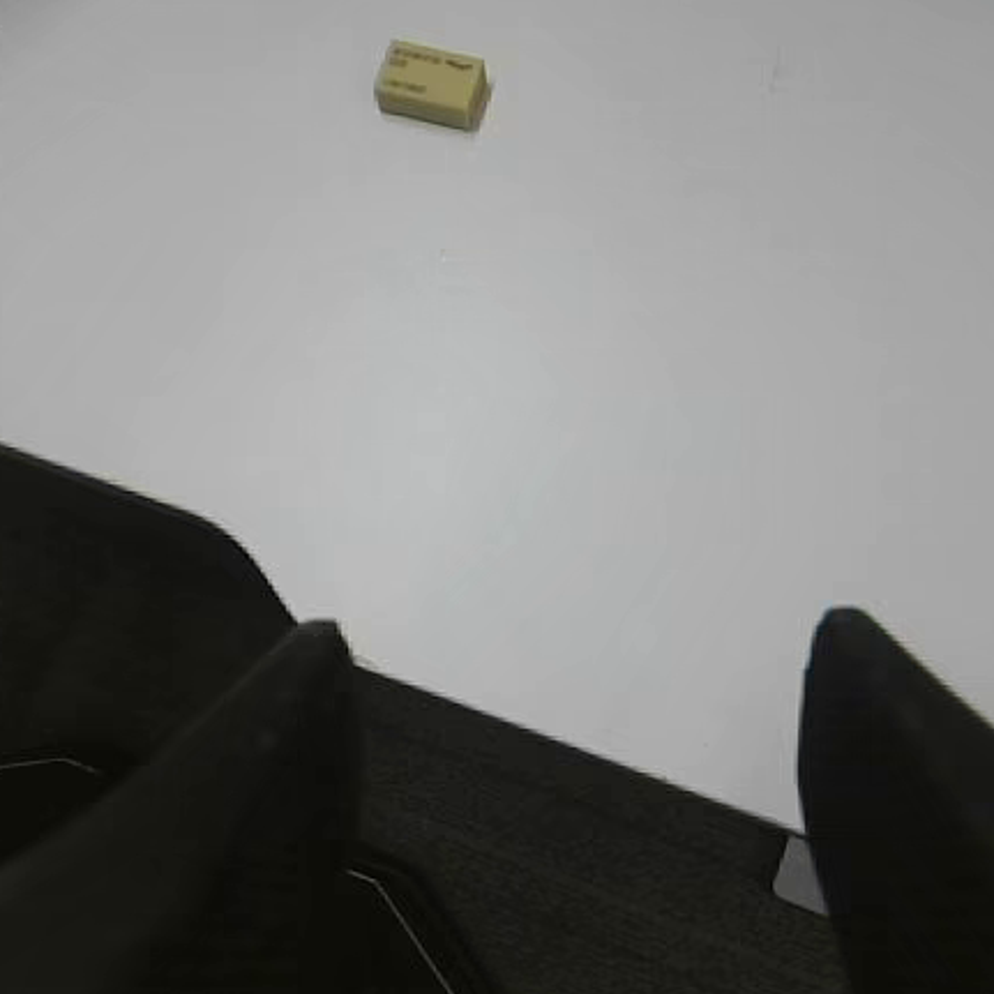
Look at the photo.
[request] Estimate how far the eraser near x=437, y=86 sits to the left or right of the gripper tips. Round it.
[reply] Left 4 cm
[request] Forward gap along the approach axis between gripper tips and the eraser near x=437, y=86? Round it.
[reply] ~28 cm
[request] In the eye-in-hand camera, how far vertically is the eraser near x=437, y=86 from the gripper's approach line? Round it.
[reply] Up 3 cm
